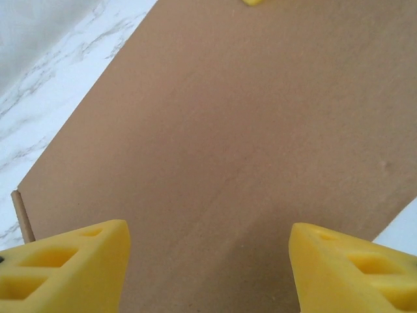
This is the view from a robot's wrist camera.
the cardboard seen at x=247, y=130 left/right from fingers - 1.9 centimeters to the right
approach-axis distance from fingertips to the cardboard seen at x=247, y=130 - 5.7 centimeters
